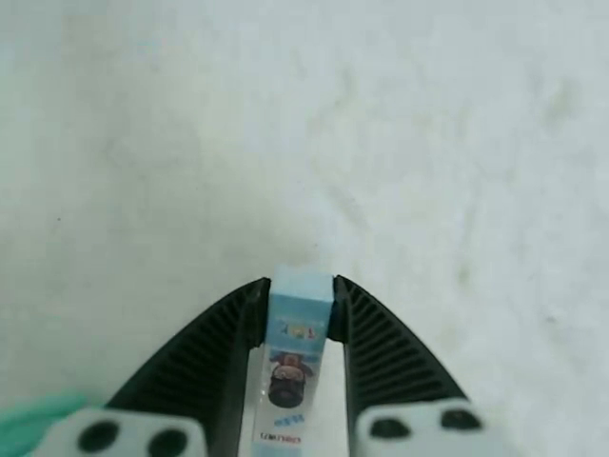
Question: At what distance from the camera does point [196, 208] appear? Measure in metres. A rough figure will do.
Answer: 0.16 meters

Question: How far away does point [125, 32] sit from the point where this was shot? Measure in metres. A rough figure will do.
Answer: 0.16 meters

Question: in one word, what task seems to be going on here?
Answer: grasping

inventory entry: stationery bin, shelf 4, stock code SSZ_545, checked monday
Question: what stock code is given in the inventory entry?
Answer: the stock code is SSZ_545.

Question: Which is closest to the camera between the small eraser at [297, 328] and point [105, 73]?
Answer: The small eraser at [297, 328]

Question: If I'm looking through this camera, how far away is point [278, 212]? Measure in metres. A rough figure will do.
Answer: 0.16 meters

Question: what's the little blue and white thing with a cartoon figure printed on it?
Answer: a small printed block, maybe an eraser

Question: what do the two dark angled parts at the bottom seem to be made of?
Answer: they look like black plastic or rubber.

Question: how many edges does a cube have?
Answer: twelve edges

